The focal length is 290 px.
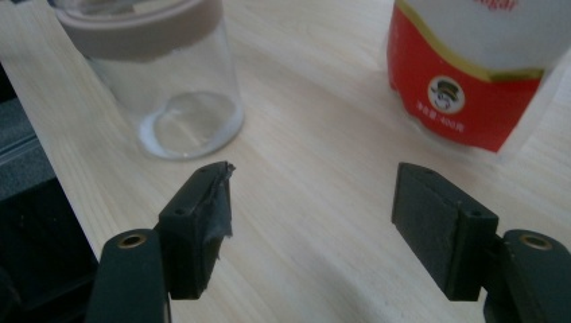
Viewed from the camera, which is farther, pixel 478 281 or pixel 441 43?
pixel 441 43

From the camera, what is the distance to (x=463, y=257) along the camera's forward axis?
0.070 metres

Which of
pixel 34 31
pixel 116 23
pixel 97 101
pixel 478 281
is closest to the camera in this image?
pixel 478 281

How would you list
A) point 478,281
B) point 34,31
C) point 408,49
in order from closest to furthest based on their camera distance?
point 478,281 → point 408,49 → point 34,31

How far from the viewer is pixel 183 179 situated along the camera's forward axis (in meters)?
0.187

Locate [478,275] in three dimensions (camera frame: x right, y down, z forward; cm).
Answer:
(4.7, 2.8, 7.0)

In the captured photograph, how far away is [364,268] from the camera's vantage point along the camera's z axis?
14.3 centimetres

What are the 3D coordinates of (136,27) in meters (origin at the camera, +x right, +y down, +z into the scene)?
(-0.064, -0.057, 0.125)

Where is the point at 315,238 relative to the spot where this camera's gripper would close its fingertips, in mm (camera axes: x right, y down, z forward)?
(7, 35, 43)

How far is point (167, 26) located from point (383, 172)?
5.50 inches

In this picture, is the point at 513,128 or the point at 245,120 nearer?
the point at 513,128

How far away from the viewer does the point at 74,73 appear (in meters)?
0.276

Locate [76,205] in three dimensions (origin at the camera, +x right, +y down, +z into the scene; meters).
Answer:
(-0.128, 0.027, 0.179)

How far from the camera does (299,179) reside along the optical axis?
0.180m

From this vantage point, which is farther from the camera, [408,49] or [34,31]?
[34,31]

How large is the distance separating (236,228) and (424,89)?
0.451ft

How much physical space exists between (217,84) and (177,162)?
0.199ft

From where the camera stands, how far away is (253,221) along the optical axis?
0.164 meters

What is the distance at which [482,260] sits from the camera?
69 mm

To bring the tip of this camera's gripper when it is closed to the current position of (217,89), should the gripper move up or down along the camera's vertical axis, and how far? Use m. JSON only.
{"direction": "up", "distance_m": 0.050}

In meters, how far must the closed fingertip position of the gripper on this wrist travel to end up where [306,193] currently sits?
0.062

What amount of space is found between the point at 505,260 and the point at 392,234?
0.093 m

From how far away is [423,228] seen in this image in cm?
8.5

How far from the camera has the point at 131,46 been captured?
0.130 metres

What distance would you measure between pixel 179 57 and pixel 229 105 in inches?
2.12

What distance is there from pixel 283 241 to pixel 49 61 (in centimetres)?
30.8

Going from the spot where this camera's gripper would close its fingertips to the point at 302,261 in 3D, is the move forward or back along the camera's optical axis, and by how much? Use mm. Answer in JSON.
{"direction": "forward", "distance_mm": 35}
